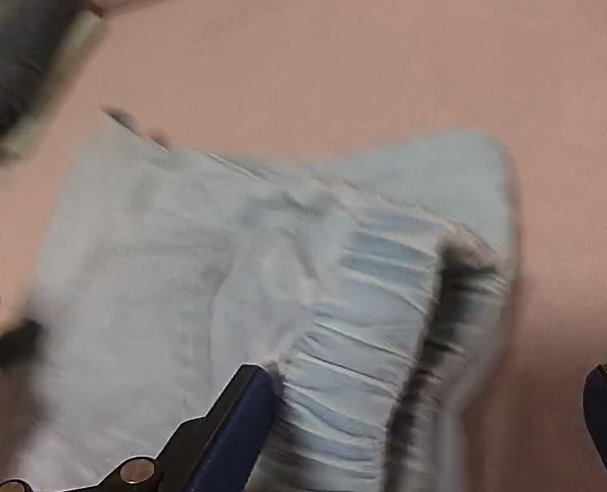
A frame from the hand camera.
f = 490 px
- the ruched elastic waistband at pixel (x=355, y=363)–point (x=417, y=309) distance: 2.1 cm.
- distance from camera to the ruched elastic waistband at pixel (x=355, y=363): 11.9 cm.
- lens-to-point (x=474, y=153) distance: 18.0 cm.
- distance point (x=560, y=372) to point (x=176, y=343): 13.5 cm.
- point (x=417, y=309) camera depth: 12.1 cm.
